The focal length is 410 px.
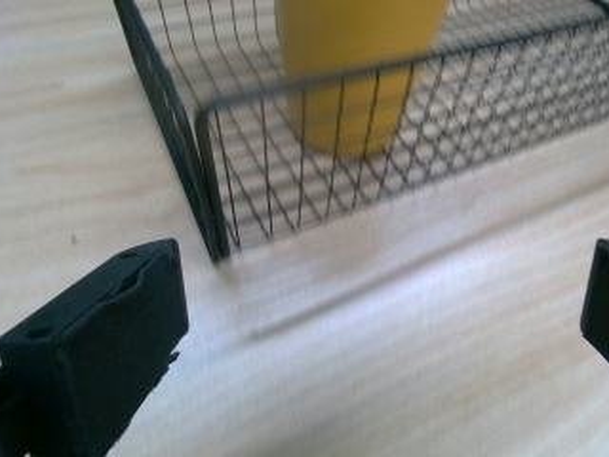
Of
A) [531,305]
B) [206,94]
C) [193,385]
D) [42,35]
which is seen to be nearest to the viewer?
[193,385]

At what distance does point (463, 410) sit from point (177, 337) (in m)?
0.110

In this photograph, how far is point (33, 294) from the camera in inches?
6.50

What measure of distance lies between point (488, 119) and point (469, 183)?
0.055 m

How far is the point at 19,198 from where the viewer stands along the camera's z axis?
0.190 meters

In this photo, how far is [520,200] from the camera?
200 millimetres

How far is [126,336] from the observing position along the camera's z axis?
0.070 m

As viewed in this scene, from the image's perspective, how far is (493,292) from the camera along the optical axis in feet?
0.562

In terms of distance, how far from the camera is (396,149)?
21.6 centimetres

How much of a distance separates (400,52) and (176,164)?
0.373 feet

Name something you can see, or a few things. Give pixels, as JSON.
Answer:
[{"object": "yellow cup", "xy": [358, 65]}]

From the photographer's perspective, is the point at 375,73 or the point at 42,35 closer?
the point at 375,73

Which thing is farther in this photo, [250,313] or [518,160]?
[518,160]

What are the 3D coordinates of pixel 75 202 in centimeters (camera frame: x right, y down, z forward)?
(-10.0, -1.1, 19.0)

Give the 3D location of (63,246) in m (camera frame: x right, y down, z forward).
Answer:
(-0.097, 0.007, 0.177)

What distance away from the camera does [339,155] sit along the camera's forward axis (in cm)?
21.0

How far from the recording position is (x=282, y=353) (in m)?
0.155

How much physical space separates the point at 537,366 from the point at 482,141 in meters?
0.124
